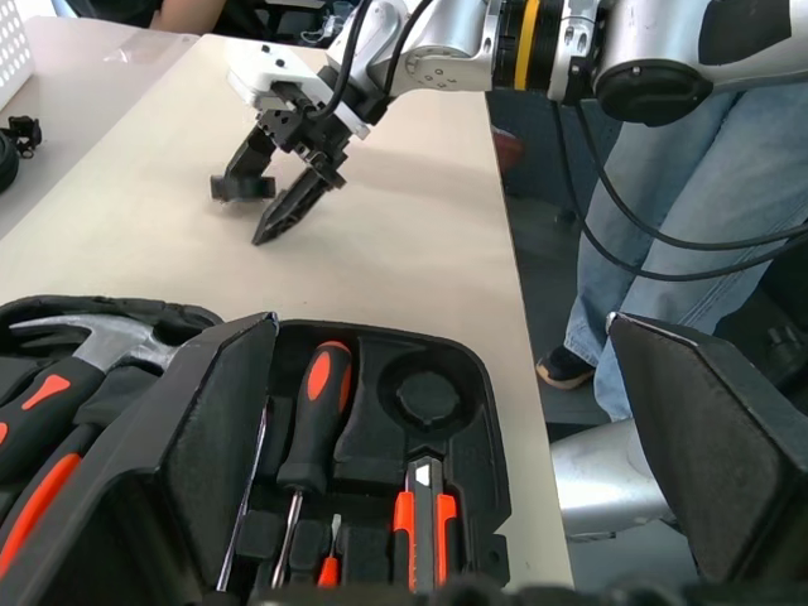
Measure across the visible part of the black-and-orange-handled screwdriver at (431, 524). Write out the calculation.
Real span ≈ 3.0 cm
Opposite edges: (393, 524), (458, 524)
Span in the image = 458 − 393 = 65 px
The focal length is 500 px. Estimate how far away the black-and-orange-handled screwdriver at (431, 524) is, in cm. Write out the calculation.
Distance from the camera = focal length × real span / span in the image = 500 × 3.0 / 65 = 23.1 cm
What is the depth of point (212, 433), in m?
0.07
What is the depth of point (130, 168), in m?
0.43
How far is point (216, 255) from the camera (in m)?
0.36
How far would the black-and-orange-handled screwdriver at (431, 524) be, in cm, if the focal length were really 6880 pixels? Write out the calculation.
Distance from the camera = focal length × real span / span in the image = 6880 × 3.0 / 65 = 317.5 cm
